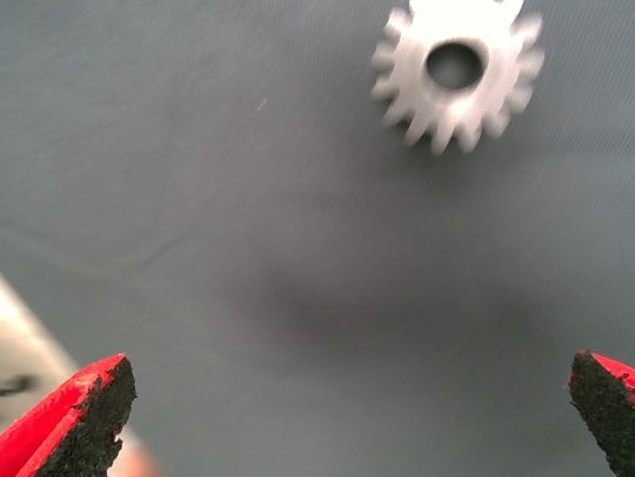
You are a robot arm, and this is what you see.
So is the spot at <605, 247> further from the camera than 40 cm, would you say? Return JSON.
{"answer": false}
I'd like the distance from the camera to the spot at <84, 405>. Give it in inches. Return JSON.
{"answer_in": 3}
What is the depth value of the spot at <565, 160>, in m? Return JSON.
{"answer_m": 0.14}
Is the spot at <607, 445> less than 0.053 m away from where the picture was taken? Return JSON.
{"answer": false}
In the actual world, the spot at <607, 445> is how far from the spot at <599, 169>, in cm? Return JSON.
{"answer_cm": 9}
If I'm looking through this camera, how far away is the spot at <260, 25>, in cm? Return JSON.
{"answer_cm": 14}
